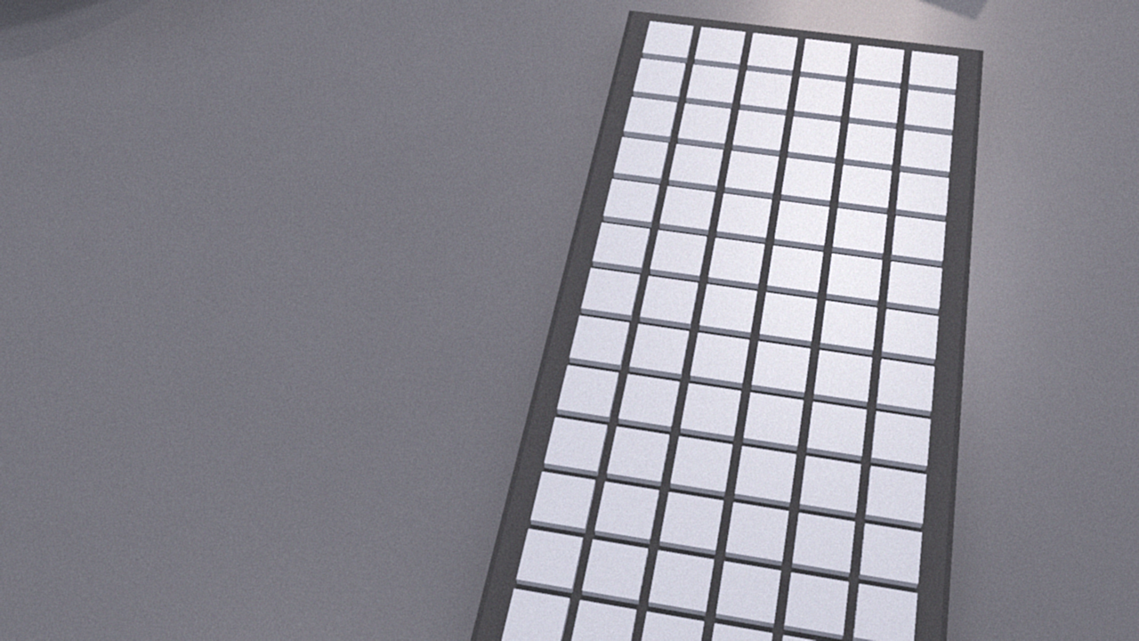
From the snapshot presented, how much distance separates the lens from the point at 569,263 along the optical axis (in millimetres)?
484

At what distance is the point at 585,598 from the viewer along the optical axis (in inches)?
16.42

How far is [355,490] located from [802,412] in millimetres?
139

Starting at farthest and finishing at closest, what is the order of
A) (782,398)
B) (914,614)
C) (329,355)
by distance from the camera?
1. (329,355)
2. (782,398)
3. (914,614)

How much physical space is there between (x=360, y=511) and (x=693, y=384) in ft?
0.358

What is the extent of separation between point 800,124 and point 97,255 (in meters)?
0.248

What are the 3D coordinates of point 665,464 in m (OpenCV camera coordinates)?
(0.029, 0.043, 0.440)

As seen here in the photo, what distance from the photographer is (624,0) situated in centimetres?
57.2

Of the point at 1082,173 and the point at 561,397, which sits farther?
the point at 1082,173

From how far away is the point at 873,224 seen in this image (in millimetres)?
484

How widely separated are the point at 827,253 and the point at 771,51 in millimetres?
90

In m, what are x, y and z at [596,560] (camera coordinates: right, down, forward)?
(0.008, 0.068, 0.420)

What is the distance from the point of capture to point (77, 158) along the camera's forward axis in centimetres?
53.7

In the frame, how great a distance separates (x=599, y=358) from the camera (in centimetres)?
45.9

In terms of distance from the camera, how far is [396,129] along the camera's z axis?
53.9 cm

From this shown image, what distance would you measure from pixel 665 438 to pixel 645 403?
13 mm

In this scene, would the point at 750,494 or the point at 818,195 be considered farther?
the point at 818,195

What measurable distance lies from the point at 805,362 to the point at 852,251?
0.156 ft

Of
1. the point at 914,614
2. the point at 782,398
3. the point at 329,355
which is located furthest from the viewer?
the point at 329,355

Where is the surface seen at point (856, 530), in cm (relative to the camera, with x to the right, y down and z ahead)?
(8.3, 6.0, 42.6)

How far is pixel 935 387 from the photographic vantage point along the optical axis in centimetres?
45.2

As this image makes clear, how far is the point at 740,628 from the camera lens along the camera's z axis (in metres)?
0.407
